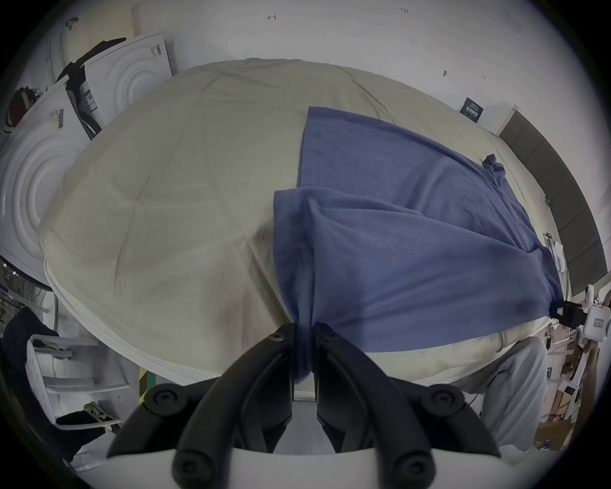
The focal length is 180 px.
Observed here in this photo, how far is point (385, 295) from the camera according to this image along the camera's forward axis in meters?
0.14

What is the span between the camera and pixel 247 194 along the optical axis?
17.8cm

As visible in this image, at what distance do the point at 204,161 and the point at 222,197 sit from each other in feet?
0.25

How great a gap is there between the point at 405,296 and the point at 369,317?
0.04 metres

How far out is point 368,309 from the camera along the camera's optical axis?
13.6cm

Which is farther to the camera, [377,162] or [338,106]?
[338,106]

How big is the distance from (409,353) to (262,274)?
0.15 meters

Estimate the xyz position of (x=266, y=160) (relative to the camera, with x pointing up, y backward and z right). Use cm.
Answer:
(10.2, -20.3, -4.6)

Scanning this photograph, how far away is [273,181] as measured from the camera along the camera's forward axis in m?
0.19

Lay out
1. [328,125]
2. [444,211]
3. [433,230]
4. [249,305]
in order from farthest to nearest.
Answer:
1. [328,125]
2. [444,211]
3. [433,230]
4. [249,305]

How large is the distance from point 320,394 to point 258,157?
0.23 meters

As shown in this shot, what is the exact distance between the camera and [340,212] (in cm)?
16.1

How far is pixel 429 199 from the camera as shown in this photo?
0.654 ft

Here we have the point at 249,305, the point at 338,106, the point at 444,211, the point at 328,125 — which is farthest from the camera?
the point at 338,106

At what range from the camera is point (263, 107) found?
267 mm

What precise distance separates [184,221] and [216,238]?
4.5 cm

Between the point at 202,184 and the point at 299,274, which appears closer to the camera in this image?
the point at 299,274

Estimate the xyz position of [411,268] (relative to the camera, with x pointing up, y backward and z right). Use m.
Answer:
(-0.022, -0.151, 0.097)

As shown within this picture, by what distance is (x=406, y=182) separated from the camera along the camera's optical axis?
0.684 ft

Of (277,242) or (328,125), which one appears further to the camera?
(328,125)

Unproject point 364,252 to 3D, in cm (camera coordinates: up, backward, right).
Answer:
(-0.6, -14.3, 4.8)

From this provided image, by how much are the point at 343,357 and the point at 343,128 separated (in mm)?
298

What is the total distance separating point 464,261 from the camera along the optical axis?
163 millimetres
